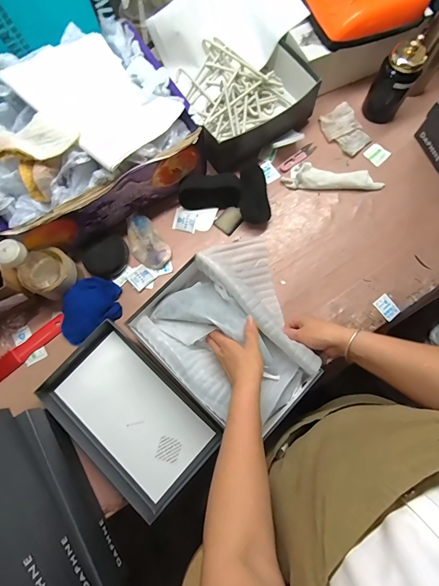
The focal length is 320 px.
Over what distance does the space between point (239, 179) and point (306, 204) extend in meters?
0.158

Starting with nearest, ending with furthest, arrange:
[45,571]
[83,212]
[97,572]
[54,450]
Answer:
[45,571] < [97,572] < [54,450] < [83,212]

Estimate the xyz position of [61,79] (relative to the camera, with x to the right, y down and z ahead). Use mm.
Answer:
(-273, -369, 561)

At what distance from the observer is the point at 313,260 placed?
2.176 ft

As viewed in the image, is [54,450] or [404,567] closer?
[404,567]

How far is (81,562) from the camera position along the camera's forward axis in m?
0.449

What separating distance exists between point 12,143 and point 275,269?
1.641 feet

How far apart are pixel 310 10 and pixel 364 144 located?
28.5 centimetres

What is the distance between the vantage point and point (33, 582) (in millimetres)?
350

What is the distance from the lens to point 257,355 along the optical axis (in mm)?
503

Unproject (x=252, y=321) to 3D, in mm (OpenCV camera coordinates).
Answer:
(55, 47, 534)

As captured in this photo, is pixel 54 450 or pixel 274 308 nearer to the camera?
pixel 54 450

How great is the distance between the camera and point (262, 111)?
728mm

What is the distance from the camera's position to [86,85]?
1.905ft

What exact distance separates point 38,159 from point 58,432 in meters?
0.454

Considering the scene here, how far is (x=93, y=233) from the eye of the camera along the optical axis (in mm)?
656

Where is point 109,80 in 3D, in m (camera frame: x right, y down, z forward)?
(-0.205, -0.394, 0.600)

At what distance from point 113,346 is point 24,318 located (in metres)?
0.181

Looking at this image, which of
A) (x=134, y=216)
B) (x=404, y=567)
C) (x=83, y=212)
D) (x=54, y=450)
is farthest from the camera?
(x=134, y=216)

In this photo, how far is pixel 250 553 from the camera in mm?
302

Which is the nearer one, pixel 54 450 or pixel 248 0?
pixel 54 450

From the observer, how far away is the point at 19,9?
52.8 cm

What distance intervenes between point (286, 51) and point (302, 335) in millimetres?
597
